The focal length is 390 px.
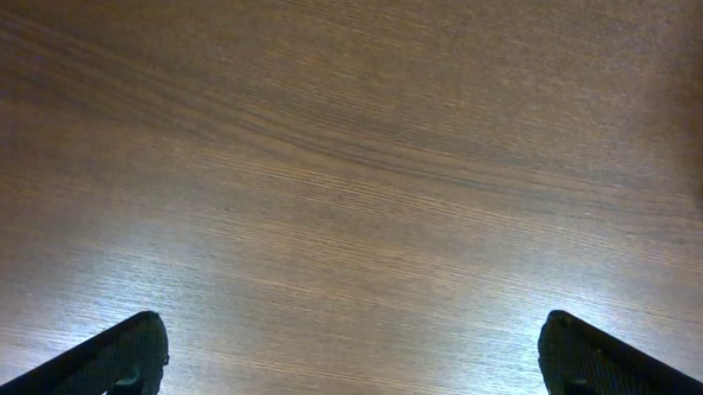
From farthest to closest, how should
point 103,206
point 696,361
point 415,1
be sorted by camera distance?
point 696,361, point 103,206, point 415,1

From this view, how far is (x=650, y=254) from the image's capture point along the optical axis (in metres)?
0.297

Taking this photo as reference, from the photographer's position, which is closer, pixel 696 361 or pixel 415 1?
pixel 415 1

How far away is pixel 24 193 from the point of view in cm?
28.8

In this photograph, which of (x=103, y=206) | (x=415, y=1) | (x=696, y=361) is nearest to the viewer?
(x=415, y=1)

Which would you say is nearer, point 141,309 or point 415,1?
point 415,1

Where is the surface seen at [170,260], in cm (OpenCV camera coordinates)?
(-14.0, 4.9, 29.9)

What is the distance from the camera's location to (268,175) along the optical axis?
28.4 centimetres

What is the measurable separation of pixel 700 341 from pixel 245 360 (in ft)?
1.244

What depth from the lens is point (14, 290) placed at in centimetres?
30.5

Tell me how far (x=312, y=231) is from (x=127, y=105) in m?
0.160

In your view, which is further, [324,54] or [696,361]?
[696,361]

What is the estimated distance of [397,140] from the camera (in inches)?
10.94

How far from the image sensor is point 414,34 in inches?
10.32

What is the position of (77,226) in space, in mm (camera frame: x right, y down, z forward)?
(-209, 22, 293)

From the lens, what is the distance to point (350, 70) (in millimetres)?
267

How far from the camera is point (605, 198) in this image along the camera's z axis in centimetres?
28.7

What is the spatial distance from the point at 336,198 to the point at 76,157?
0.193 metres

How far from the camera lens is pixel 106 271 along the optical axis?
0.301m

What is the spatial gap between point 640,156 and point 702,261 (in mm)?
105

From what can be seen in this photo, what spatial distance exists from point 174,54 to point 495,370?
350 mm

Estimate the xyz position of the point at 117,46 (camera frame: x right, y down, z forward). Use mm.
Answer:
(-162, -104, 265)

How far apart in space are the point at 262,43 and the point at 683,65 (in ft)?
0.977
